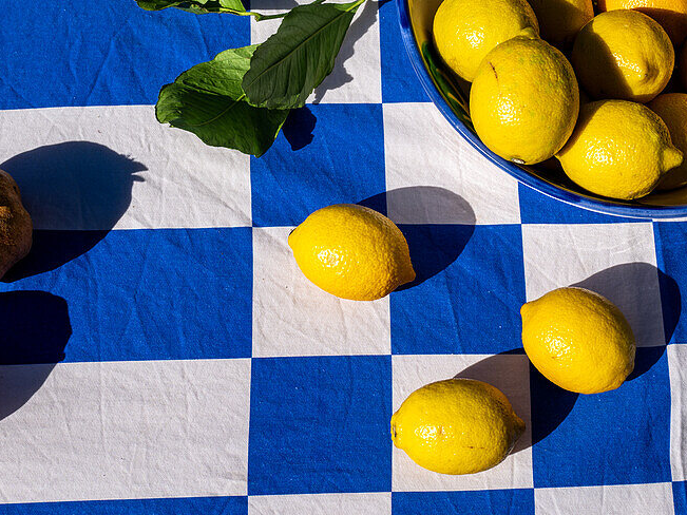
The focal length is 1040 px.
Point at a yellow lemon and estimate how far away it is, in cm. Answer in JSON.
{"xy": [457, 426], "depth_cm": 60.4}
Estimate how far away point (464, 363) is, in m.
0.67
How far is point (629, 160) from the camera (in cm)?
55.5
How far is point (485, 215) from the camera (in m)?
0.69
